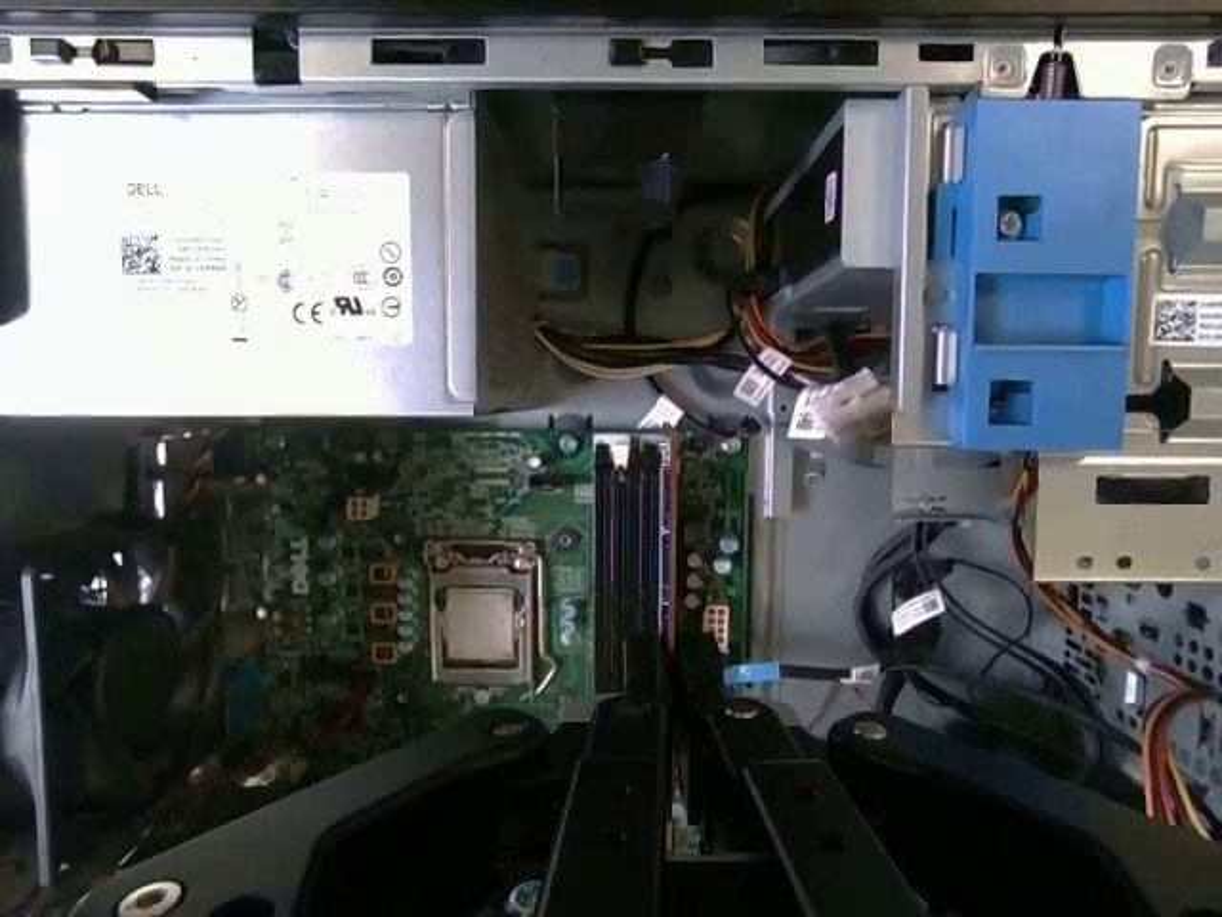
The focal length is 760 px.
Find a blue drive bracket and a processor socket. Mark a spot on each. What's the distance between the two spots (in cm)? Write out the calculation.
Blue drive bracket: at (1037, 218), depth ≈ 17.8 cm
Processor socket: at (485, 583), depth ≈ 34.0 cm
Offset across the image ≈ 19.3 cm
Depth offset = 34.0 - 17.8 = 16.2 cm
Straight-line distance = √(offset across the image² + depth offset²) = √(19.3² + 16.2²) = 25.2 cm
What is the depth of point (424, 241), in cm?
19.0
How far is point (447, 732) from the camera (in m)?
0.11
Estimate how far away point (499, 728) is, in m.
0.11
